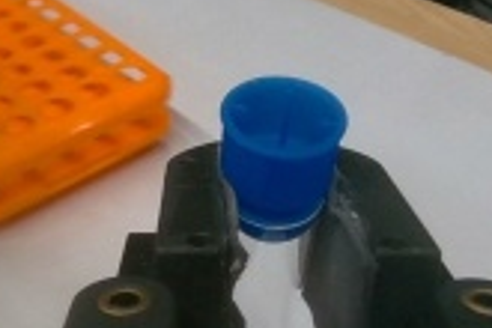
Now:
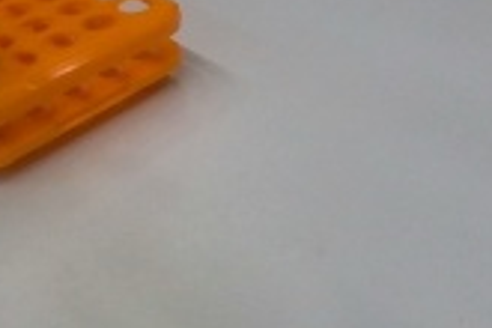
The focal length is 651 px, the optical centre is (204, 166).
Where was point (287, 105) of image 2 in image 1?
hidden
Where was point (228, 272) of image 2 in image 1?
out of view
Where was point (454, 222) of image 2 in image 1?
hidden
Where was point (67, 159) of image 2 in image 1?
[54, 217]
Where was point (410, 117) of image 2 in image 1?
hidden
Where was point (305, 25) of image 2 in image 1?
hidden
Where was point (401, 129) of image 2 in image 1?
hidden
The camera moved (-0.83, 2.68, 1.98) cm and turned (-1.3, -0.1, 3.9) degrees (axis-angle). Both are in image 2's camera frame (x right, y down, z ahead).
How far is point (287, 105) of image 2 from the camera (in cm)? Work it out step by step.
Match in image 1: hidden, so can't triangulate
Estimated depth ≈ 33.2 cm
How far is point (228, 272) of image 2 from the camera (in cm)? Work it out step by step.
Match in image 1: out of view, so can't triangulate
Estimated depth ≈ 25.6 cm
